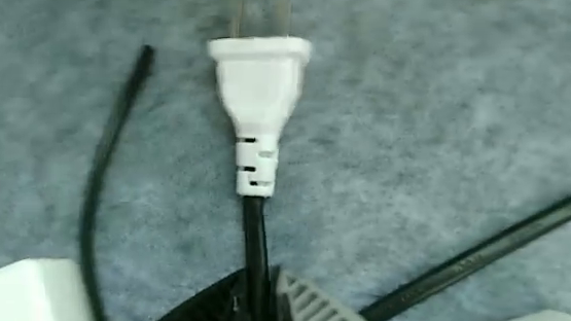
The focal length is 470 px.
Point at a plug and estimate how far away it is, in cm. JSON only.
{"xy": [258, 80], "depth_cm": 14.0}
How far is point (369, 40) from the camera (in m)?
0.143
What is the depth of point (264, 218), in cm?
15.4
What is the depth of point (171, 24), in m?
0.153
